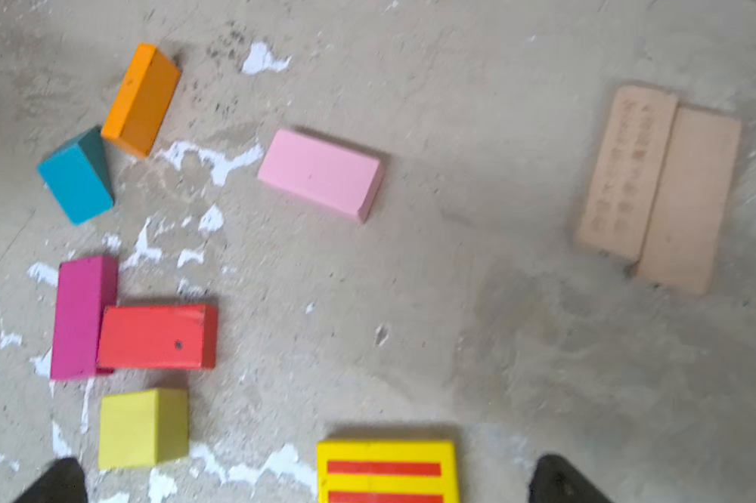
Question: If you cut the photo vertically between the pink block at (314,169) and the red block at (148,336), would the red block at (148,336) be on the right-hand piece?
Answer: no

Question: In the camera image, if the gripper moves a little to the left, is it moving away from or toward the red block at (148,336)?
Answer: toward

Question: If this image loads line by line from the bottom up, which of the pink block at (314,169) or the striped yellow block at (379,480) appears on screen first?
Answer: the striped yellow block

